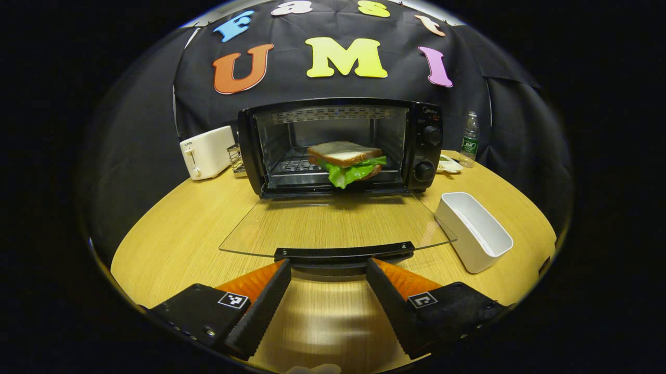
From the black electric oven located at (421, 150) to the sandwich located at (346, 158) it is 4.9 in.
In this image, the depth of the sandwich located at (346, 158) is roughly 9.7 in.
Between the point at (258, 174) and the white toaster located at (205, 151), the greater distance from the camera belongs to the white toaster located at (205, 151).
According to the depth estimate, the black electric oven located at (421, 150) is 9.0 in from the camera.
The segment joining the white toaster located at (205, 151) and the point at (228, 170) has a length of 4.5 in.
